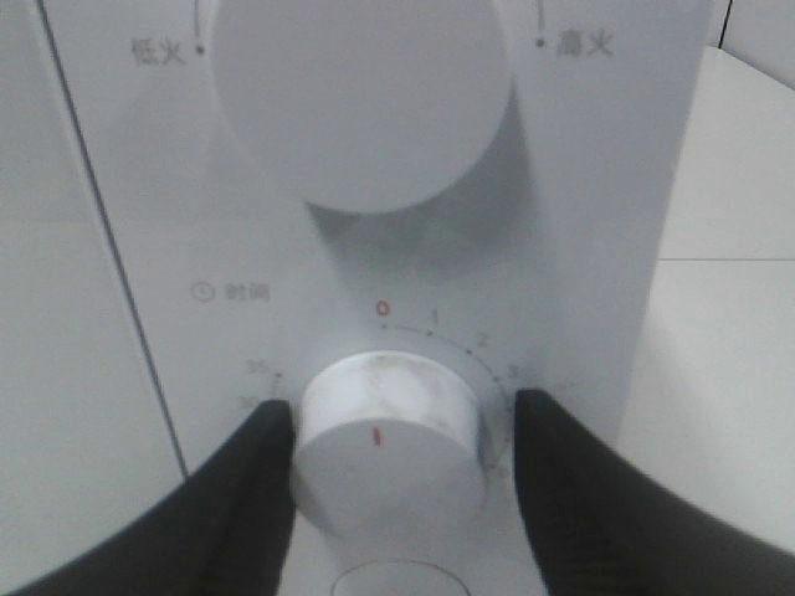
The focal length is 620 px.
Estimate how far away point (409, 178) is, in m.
0.08
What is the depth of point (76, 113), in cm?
9.5
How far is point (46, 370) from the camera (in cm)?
12.2
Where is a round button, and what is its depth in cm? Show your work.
Location: (368, 102)
Edges: (221, 106), (506, 106)
Size in pixels = 506 - 221 = 285 px
True size ≈ 3.6 cm
Depth = focal length * true size / size in pixels = 620 * 3.6 / 285 = 7.8 cm
